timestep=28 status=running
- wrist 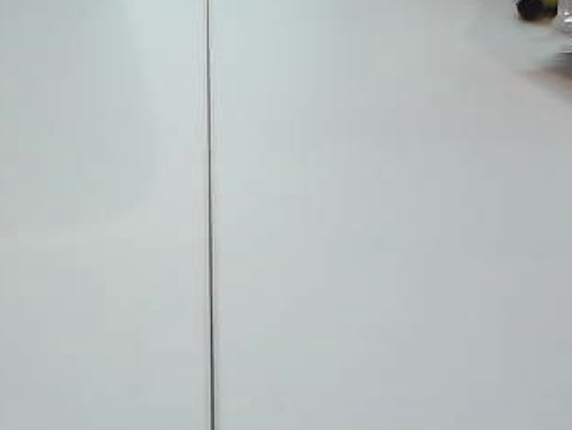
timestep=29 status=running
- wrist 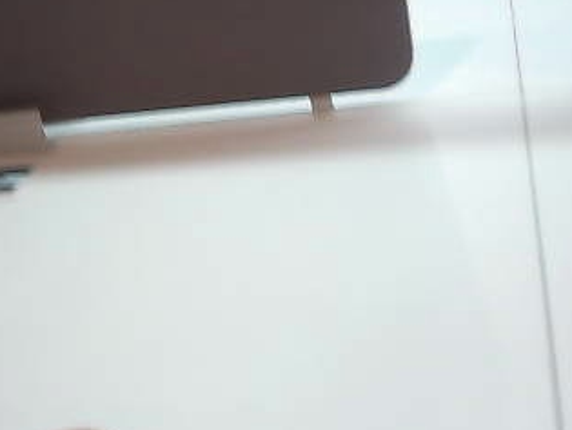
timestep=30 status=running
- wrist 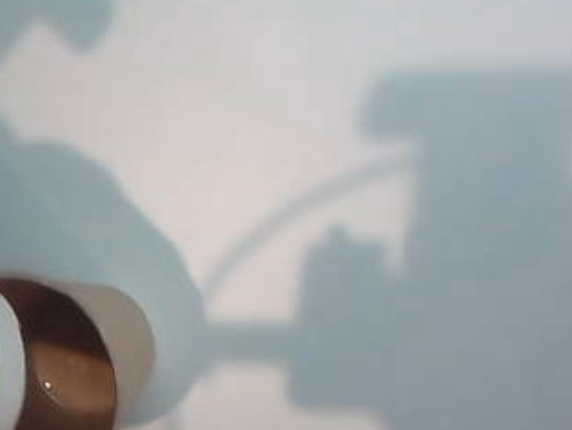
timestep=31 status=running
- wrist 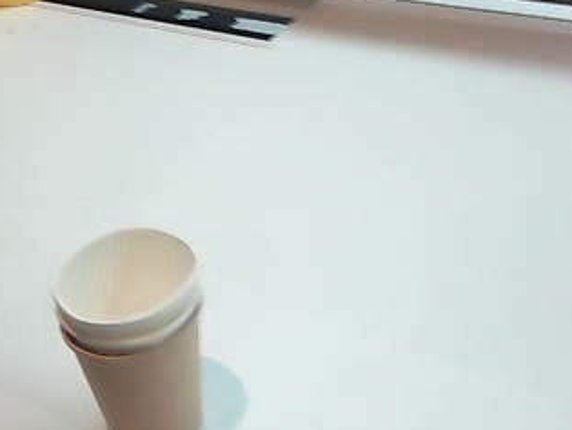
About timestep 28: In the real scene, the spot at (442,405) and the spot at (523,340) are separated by 4.8 cm, point to point.
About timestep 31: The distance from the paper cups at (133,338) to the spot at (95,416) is 12.0 cm.
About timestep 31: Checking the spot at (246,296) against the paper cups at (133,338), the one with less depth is the paper cups at (133,338).
